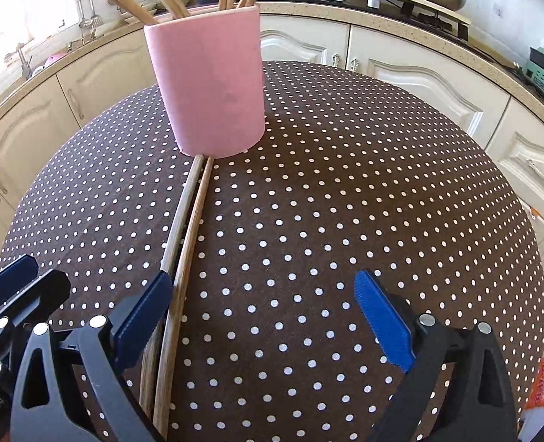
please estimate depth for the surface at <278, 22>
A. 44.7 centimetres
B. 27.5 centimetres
A.

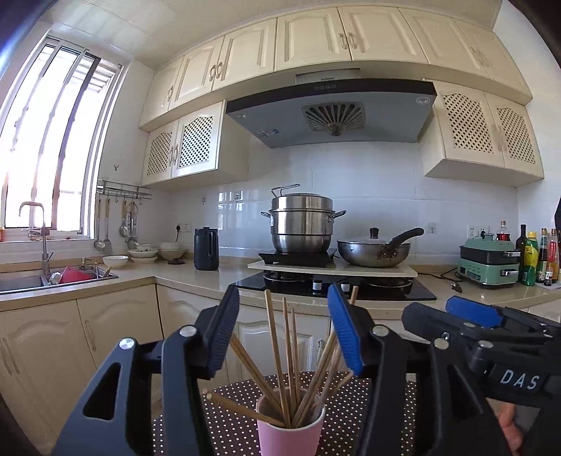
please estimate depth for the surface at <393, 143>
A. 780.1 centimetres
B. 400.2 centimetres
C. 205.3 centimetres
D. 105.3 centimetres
D.

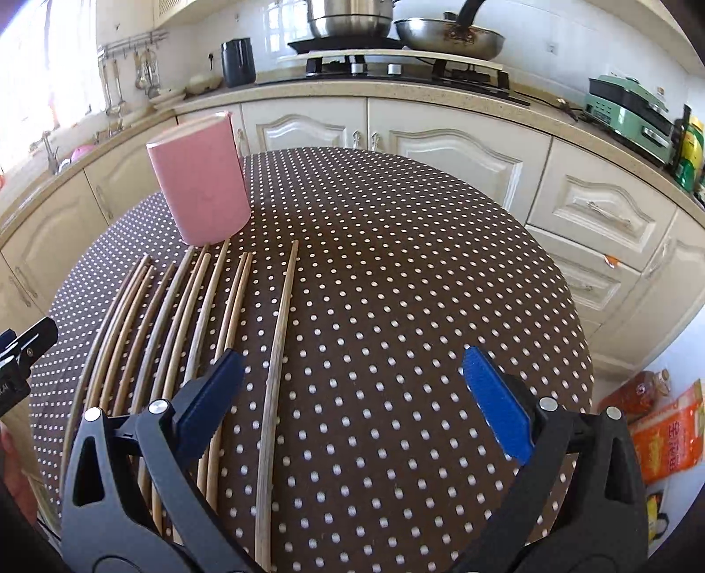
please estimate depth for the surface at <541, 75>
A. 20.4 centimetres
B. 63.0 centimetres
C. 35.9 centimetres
B.

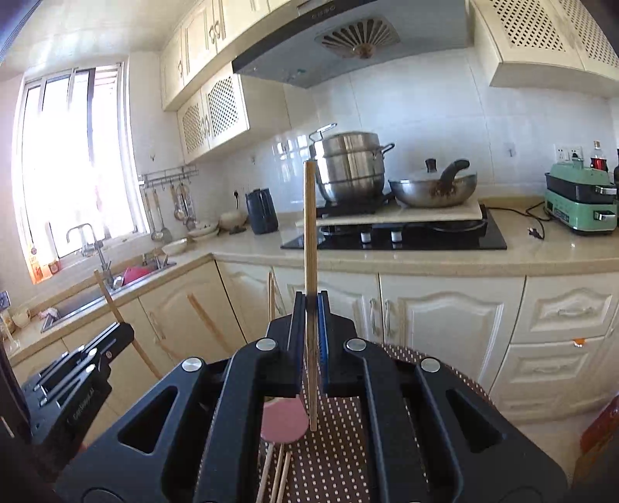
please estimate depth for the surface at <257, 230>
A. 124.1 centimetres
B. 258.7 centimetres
A.

